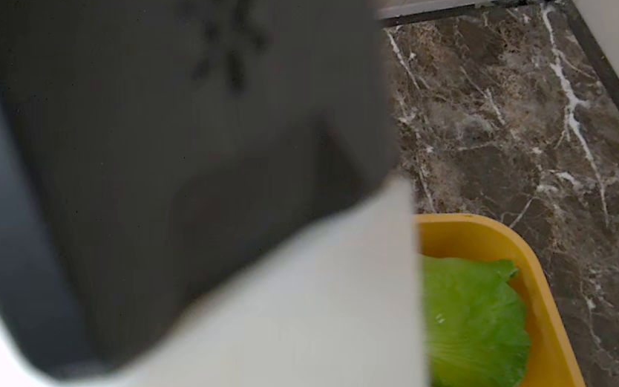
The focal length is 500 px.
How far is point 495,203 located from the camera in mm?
590

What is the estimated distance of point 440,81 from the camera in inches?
26.18

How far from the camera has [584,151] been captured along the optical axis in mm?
641

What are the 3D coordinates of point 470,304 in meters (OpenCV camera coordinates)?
(0.111, 0.079, 0.415)

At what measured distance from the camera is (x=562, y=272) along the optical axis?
56.1 cm

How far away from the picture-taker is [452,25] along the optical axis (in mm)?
714

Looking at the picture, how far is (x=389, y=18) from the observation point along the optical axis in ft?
2.39

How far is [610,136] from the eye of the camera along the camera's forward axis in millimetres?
655

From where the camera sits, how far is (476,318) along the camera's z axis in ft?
1.35

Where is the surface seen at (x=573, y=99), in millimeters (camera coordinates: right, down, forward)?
(263, -83, 676)

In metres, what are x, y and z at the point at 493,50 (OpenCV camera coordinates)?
(0.192, -0.143, 0.701)

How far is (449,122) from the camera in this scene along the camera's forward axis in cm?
63.6

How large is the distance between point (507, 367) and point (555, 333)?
0.05 metres
